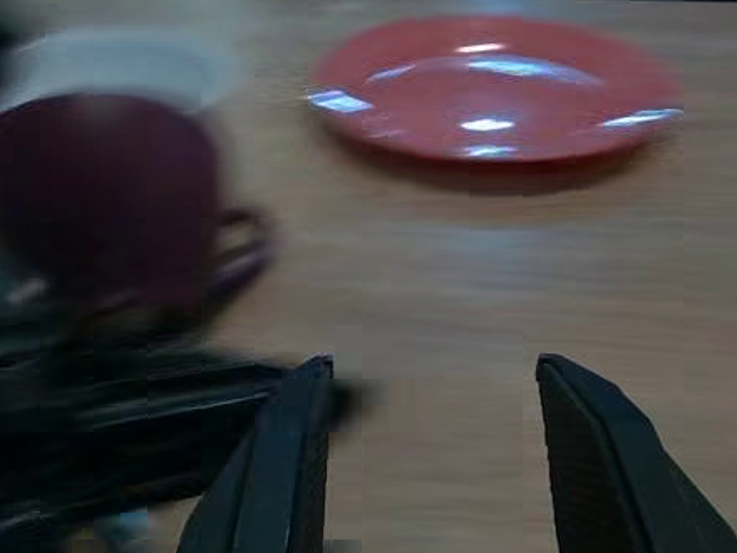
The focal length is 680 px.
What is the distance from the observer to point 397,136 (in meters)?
0.352

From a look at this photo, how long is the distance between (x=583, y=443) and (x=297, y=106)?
35.3 centimetres

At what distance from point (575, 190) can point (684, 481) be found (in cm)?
27.4

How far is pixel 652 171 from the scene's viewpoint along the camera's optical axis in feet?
1.141

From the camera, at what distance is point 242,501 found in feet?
0.240

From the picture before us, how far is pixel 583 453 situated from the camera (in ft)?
0.279

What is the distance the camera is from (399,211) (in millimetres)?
321

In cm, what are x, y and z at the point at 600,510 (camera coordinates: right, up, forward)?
(2.7, -2.7, 7.8)

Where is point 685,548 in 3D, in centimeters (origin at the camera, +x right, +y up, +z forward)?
(3.2, -2.8, 6.9)

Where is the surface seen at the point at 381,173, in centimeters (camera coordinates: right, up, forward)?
(0.6, 5.3, 34.9)

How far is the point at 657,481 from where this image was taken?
0.245 feet

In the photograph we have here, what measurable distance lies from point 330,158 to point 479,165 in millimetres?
78

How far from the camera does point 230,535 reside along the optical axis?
70mm

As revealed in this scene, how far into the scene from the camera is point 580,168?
353 mm

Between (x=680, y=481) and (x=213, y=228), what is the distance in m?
0.188

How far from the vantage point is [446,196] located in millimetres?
332
